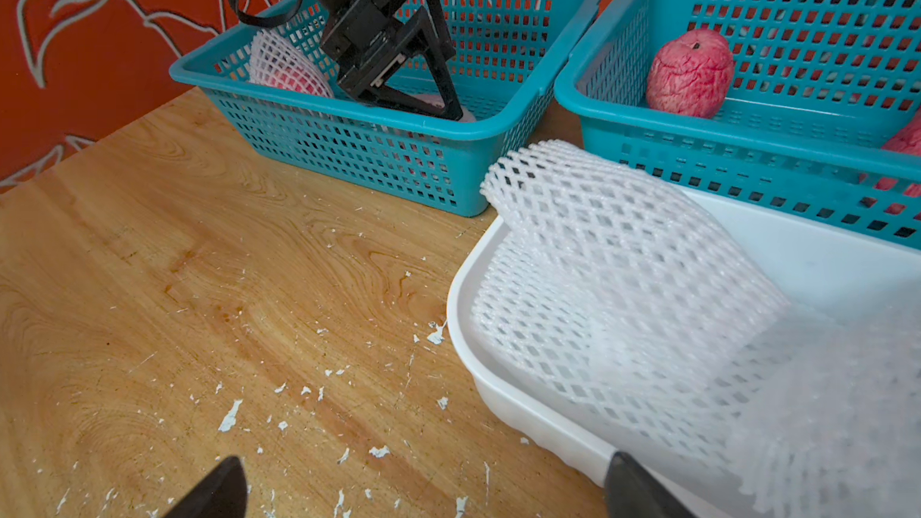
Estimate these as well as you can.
**Robot, is the white tray at [518, 395] under 0.1 meters from your finger tips? Return a boolean.**
True

